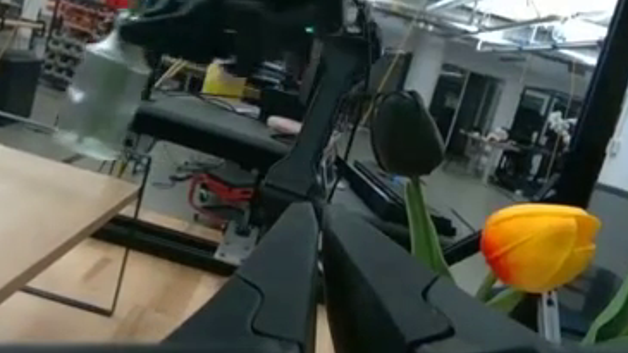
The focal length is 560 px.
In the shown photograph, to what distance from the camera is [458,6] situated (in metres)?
4.168

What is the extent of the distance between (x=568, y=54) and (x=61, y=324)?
429.0 cm

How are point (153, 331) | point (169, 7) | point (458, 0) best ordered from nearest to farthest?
1. point (169, 7)
2. point (153, 331)
3. point (458, 0)

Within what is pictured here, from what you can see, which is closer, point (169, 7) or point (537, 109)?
point (169, 7)

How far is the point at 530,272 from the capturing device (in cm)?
21.7

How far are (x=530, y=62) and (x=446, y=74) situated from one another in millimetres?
609

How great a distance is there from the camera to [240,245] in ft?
2.832

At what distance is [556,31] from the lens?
13.539 ft

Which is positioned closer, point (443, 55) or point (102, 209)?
point (102, 209)

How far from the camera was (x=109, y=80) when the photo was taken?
459mm

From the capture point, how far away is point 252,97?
56.06 inches

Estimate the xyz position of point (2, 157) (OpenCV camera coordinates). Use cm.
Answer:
(-31.2, -1.9, 53.3)

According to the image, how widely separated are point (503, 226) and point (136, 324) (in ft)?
1.572

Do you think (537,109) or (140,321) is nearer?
(140,321)

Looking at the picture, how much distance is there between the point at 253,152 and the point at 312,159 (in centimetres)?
34.7

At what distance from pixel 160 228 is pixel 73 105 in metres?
0.407

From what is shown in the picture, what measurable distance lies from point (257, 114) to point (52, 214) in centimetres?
94.9

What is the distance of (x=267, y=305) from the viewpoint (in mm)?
67

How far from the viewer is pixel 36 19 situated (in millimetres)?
3941

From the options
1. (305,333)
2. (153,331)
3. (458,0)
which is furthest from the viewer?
(458,0)

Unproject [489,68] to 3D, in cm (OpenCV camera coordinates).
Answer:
(130.3, -81.9, 423.0)

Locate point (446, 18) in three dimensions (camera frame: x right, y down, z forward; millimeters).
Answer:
(987, -1196, 4196)

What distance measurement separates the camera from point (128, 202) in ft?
1.779
